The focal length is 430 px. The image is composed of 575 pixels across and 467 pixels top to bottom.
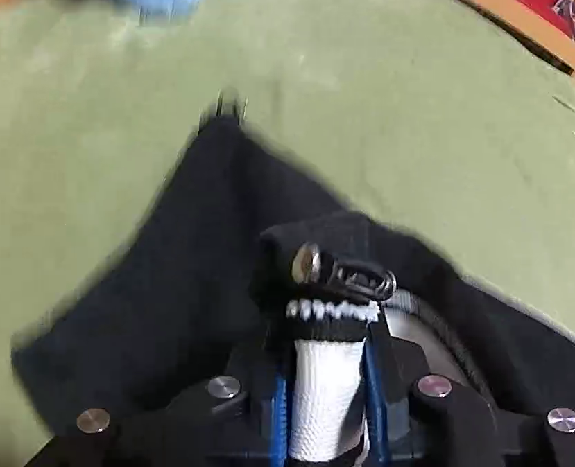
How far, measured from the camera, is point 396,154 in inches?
15.00

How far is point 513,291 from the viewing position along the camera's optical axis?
320mm

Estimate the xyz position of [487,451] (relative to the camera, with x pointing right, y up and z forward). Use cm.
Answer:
(3.3, -3.9, 6.1)

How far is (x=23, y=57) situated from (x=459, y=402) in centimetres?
36.6

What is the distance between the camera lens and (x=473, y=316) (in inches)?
10.08

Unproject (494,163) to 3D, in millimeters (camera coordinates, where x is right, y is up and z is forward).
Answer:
(237, 79, 448)

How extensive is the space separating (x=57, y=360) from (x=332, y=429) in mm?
143

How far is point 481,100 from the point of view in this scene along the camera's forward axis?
1.816ft

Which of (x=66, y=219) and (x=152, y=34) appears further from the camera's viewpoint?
(x=152, y=34)

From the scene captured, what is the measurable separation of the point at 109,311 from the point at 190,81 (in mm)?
221

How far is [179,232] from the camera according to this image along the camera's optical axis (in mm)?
241

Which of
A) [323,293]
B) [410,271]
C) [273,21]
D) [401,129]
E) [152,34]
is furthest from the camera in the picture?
[273,21]

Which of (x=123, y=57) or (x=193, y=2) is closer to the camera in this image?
(x=123, y=57)

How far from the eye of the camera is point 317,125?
0.36 metres

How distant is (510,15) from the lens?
80.8 centimetres

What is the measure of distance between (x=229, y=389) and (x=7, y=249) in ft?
0.58

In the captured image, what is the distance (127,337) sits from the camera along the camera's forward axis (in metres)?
0.19

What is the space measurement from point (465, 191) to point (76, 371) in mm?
356

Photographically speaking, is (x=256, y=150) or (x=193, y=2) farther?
(x=193, y=2)

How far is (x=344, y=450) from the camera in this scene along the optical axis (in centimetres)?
8.8

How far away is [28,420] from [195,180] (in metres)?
0.18

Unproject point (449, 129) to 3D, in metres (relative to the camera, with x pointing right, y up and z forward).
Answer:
(0.186, 0.119, 0.457)

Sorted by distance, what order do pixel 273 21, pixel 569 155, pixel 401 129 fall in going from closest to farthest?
pixel 401 129, pixel 273 21, pixel 569 155
